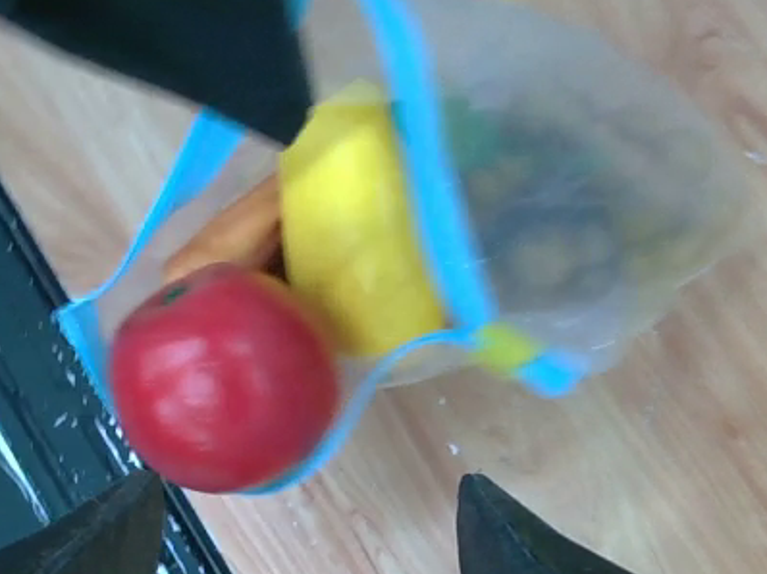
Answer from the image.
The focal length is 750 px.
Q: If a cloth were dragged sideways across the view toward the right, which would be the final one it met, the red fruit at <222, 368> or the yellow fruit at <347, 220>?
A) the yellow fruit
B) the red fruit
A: A) the yellow fruit
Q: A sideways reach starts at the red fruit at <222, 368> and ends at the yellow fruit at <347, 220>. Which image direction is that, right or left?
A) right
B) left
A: A) right
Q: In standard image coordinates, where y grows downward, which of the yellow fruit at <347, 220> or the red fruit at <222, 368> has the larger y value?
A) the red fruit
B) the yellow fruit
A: A) the red fruit
